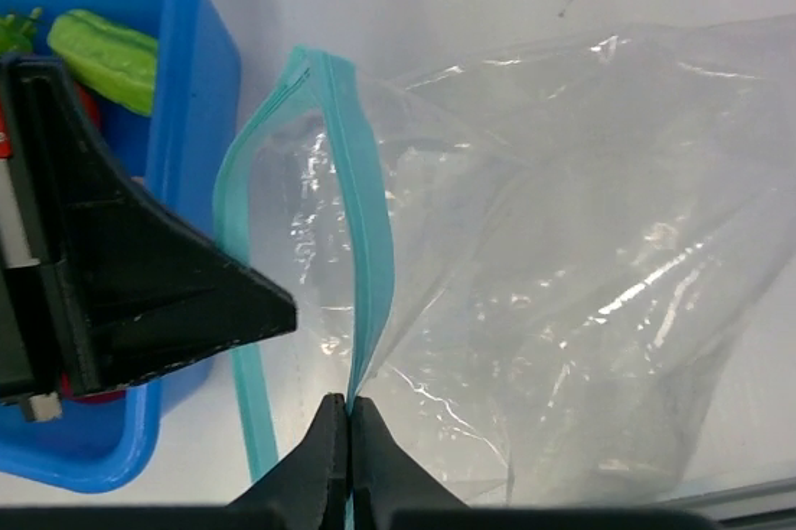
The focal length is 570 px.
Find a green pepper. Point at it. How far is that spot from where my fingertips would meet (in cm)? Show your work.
Where the fingertips would meet: pixel (349, 411), depth ≈ 14.9 cm
Green pepper: pixel (108, 56), depth ≈ 35.3 cm
Forward = object depth − fingertip depth = 35.3 − 14.9 = 20.4 cm
Right of the fingertips ≈ -15.4 cm
Down from the fingertips ≈ -19.7 cm
Distance = √(forward² + right² + down²) = √(20.4² + (-15.4)² + (-19.7)²) = 32.3 cm
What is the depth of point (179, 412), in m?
0.417
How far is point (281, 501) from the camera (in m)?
0.081
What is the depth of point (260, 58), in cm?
38.3
